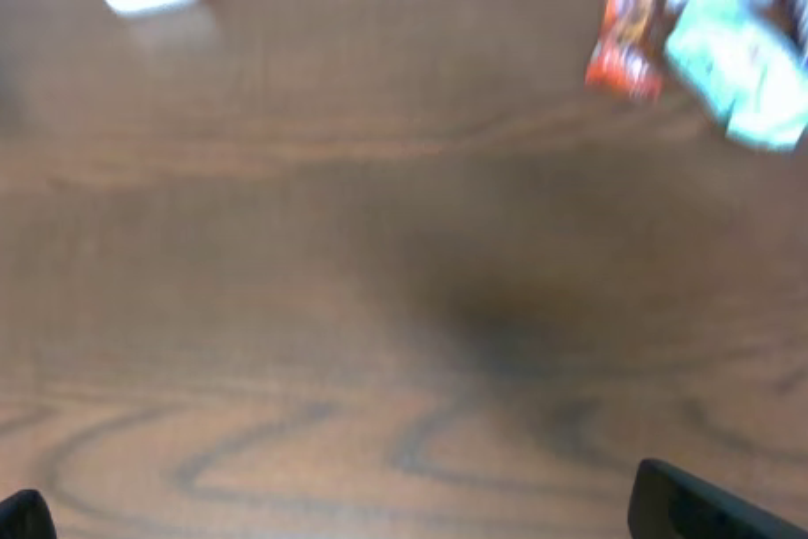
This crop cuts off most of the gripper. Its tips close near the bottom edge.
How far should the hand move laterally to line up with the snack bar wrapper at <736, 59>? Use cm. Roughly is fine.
right 26cm
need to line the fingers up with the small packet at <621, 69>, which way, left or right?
right
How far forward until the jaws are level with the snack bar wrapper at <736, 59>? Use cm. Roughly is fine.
33cm
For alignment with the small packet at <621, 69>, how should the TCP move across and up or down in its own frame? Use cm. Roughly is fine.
right 20cm; up 6cm
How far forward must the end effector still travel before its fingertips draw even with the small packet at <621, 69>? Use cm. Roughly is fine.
36cm
